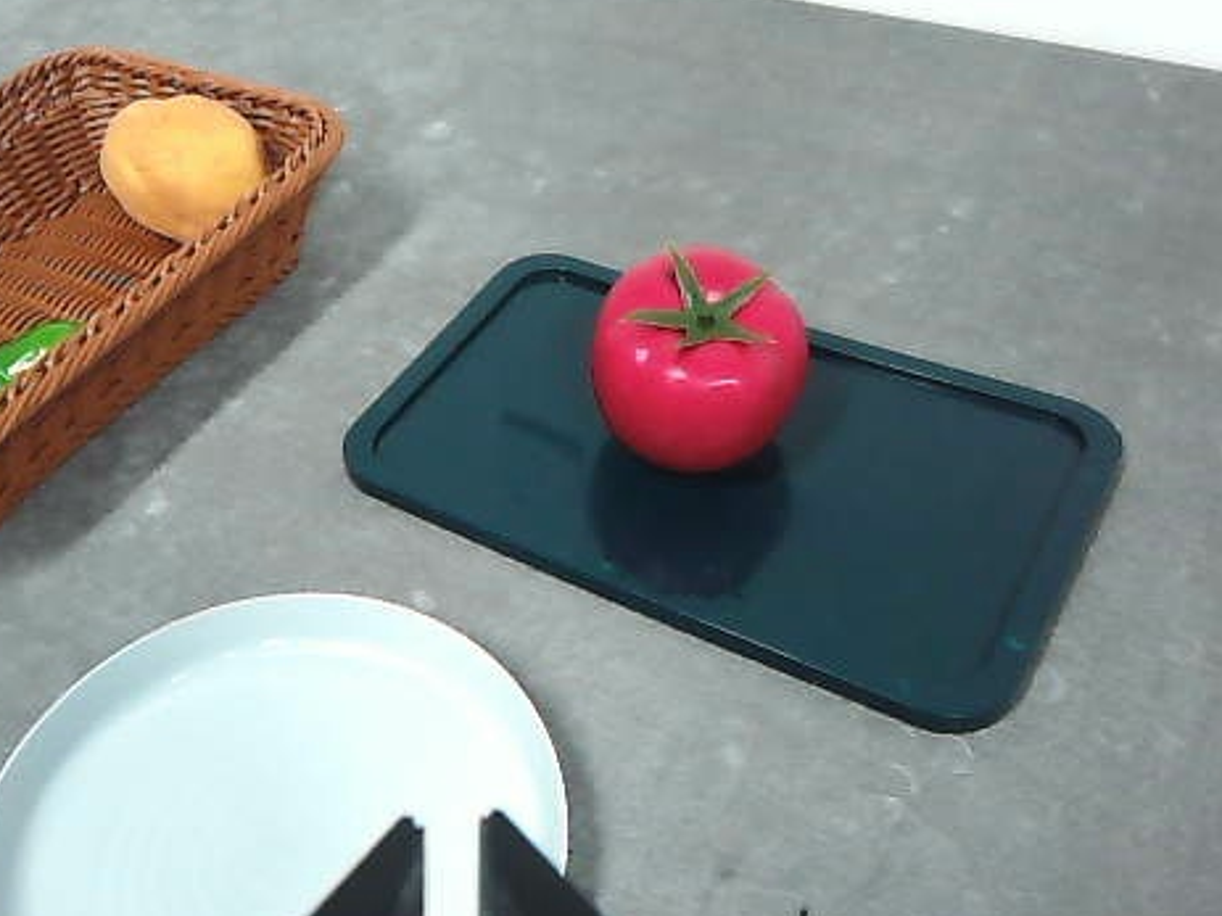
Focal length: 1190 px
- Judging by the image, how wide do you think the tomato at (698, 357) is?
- Approximately 3.0in.
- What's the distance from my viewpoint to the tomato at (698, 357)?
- Approximately 16.3in.
